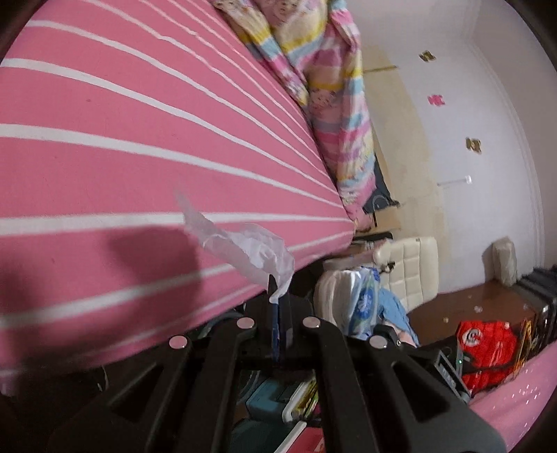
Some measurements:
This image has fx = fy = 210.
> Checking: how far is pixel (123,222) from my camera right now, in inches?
roughly 5.6 in
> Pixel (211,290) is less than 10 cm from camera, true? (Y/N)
N
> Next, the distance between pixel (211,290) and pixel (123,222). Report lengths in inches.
roughly 5.8 in
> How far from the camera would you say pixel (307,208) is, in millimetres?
roughly 565 mm
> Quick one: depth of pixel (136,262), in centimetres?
roughly 15.6 cm
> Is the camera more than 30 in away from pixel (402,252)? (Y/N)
Y
